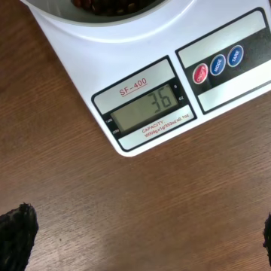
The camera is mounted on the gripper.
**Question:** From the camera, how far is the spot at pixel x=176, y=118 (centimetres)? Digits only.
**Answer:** 19.8

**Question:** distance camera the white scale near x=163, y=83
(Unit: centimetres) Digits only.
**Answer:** 18.8

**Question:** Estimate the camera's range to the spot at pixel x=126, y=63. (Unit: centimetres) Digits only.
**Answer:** 18.4

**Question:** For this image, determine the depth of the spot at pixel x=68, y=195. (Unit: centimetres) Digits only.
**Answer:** 24.6

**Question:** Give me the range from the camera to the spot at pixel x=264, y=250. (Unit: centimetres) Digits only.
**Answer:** 24.4

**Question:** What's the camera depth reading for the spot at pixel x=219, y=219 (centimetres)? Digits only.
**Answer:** 23.9

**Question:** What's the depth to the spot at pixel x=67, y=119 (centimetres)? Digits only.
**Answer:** 22.4

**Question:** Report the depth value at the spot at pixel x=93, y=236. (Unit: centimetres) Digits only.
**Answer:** 25.7

